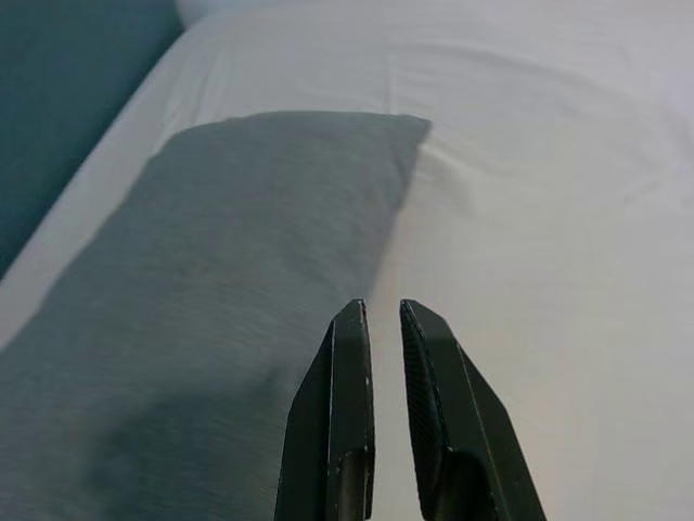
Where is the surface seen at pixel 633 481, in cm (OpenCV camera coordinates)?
(15.8, 12.6, 23.9)

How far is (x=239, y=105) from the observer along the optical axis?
2.059ft

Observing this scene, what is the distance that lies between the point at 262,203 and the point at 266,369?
4.69 inches

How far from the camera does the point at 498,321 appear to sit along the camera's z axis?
0.314 meters

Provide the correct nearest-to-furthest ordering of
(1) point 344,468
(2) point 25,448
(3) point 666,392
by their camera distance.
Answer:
(1) point 344,468
(2) point 25,448
(3) point 666,392

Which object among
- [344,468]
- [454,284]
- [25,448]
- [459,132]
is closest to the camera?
[344,468]

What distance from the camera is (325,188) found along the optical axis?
303 millimetres

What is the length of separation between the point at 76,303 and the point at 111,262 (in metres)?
0.033

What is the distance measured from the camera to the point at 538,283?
33.4 cm

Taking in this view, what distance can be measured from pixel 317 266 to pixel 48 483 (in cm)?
16.5

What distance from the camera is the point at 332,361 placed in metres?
0.083

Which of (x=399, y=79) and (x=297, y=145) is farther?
(x=399, y=79)

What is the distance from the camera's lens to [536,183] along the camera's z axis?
41.1 centimetres

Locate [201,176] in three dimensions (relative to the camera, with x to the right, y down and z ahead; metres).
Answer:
(-0.111, -0.058, 0.331)

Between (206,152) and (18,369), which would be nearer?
(18,369)

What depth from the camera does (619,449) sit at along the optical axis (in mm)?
250

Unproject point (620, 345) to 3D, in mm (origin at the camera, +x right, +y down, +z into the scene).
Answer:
(185, 63, 292)

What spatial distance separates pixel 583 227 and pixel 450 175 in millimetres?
130

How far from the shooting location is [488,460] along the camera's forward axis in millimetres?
66

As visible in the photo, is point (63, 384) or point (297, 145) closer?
point (63, 384)

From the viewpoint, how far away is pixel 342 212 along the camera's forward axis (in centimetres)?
29.1

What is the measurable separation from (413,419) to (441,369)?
0.014m
